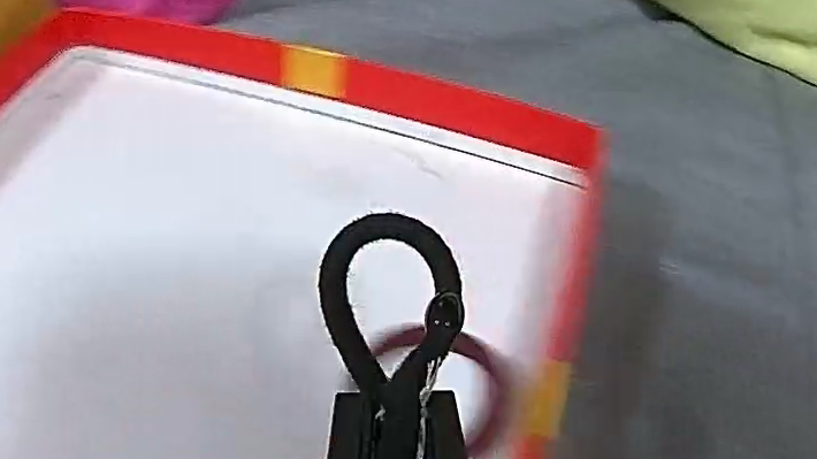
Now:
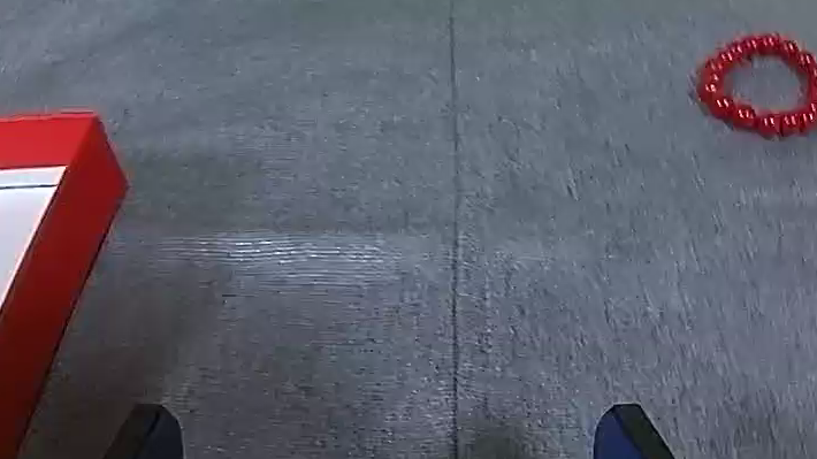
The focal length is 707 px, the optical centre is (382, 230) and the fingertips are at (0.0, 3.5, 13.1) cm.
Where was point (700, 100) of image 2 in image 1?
out of view
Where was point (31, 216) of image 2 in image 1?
[529, 196]
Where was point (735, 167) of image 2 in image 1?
out of view
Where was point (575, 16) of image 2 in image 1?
out of view
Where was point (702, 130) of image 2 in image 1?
out of view
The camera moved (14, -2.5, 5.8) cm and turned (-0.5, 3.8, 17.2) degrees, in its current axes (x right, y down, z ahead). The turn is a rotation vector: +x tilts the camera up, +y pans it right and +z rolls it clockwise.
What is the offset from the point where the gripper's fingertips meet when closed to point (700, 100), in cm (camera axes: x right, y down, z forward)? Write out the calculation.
In image 1: out of view, so can't triangulate
Estimated depth ≈ 24.4 cm
Right of the camera ≈ 12.0 cm
Down from the camera ≈ -4.9 cm
Offset = (right, down, depth) − fingertips = (12.0, -4.9, 24.4) − (0.0, 3.5, 13.1) = (12.0, -8.4, 11.3) cm
Between the fingers? no
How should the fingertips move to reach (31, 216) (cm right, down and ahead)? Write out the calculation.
In image 1: (529, 196)
Lens distortion: too large to triangulate
Estimated depth ≈ 22.2 cm
Right of the camera ≈ -12.1 cm
Down from the camera ≈ -0.5 cm
Offset = (right, down, depth) − fingertips = (-12.1, -0.5, 22.2) − (0.0, 3.5, 13.1) = (-12.1, -4.0, 9.1) cm
Between the fingers? no
